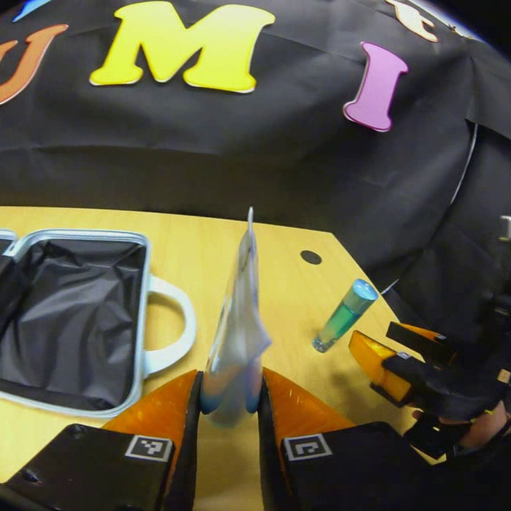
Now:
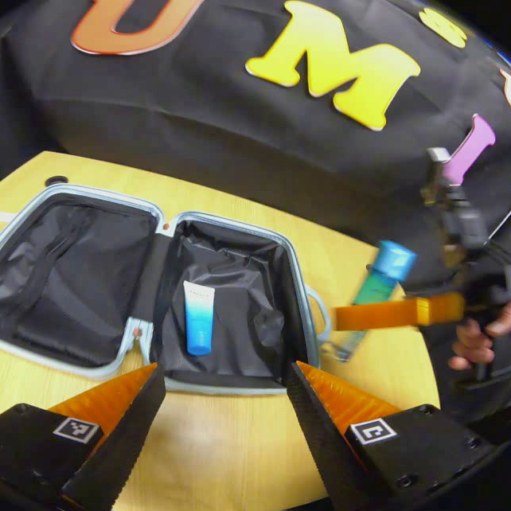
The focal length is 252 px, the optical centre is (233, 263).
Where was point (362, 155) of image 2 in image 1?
[241, 124]
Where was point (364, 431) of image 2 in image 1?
on the gripper
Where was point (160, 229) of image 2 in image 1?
[7, 252]
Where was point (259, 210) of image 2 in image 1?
[153, 219]
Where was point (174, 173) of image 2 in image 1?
[63, 201]
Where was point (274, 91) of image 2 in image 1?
[121, 92]
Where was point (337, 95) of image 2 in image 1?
[186, 73]
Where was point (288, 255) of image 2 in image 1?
[146, 255]
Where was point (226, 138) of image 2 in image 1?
[93, 154]
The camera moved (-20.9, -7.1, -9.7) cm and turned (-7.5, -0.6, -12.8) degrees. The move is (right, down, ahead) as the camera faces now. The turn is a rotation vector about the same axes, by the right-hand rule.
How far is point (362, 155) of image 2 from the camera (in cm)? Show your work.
Same point in image 1: (241, 124)
Lens distortion: too large to triangulate
Depth by eye ~ 50.1 cm
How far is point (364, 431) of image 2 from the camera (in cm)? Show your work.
Same point in image 1: it moves with the camera, so can't triangulate
Depth by eye ~ 6.0 cm
